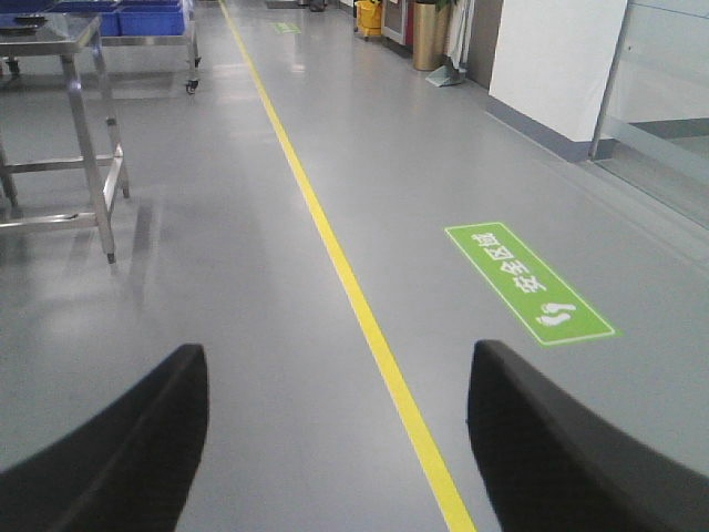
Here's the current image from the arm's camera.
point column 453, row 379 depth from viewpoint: 1.50 meters.
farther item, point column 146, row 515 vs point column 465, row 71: Point column 465, row 71.
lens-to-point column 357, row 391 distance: 1.45 meters.
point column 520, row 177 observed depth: 2.74 meters.
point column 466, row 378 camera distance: 1.50 meters.
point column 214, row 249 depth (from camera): 2.07 meters.
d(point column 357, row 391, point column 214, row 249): 0.89 meters.
